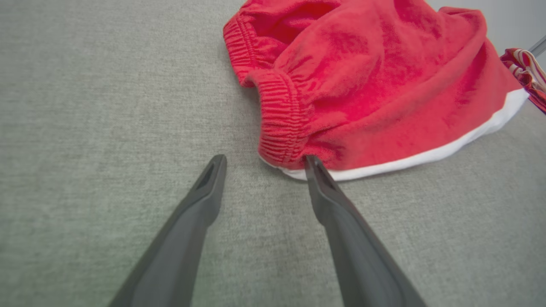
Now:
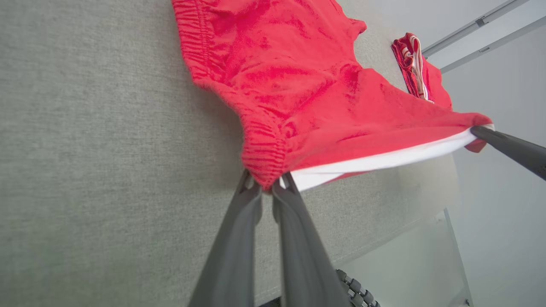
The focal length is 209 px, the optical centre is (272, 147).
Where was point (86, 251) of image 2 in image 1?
out of view
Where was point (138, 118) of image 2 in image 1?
[265, 206]
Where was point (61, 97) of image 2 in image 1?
[176, 190]
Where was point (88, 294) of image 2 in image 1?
out of view
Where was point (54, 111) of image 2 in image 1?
[168, 212]
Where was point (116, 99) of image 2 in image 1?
[236, 184]
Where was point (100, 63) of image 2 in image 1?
[215, 143]
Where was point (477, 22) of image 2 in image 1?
out of view
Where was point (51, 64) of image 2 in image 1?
[164, 152]
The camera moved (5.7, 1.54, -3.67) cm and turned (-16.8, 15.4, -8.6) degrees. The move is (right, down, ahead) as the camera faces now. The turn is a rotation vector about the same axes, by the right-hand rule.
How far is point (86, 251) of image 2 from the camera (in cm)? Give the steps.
In image 1: out of view, so can't triangulate
Depth by eye: about 11.4 cm
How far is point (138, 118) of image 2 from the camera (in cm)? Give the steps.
In image 1: (265, 206)
Lens distortion: small
Corrected for the turn = (265, 206) rotated by (16.8, -15.4, 8.6) degrees = (204, 138)
Shift in x = 204 - 138 = 66 px
Pixels from centre = 204 - 272 = -68 px
Depth = (focal length * move right - pixels from centre * move ahead) / shift = (209 * 5.7 - (-68) * (-3.67)) / 66 = (1191.3 - 249.56) / 66 = 941.74 / 66 = 14.3 cm
